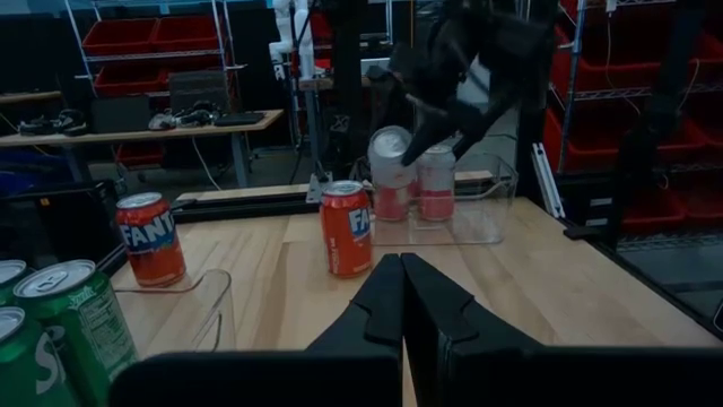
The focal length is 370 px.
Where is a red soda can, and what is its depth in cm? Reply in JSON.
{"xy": [435, 163], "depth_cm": 56.6}
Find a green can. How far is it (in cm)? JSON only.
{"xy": [34, 380], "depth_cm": 25.1}
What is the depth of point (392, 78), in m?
0.496
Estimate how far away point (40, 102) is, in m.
3.214
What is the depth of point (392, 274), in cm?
8.9
